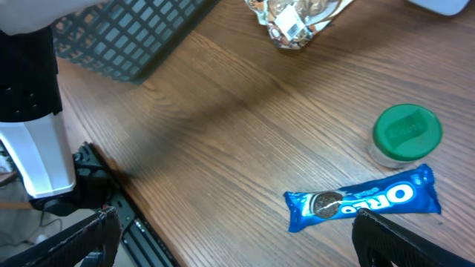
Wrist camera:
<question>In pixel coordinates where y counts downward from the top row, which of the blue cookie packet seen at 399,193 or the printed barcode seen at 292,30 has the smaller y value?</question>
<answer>the printed barcode</answer>
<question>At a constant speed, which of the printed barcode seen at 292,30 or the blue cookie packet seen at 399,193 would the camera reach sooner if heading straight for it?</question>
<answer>the blue cookie packet</answer>
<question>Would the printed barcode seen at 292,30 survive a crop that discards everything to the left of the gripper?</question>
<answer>yes</answer>
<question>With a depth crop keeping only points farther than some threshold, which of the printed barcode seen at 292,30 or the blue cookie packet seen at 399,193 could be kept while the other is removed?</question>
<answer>the printed barcode</answer>
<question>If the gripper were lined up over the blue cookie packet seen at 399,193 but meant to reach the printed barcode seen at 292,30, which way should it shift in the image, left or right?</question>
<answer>left</answer>
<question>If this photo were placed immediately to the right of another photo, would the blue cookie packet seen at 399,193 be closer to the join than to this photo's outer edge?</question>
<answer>no</answer>
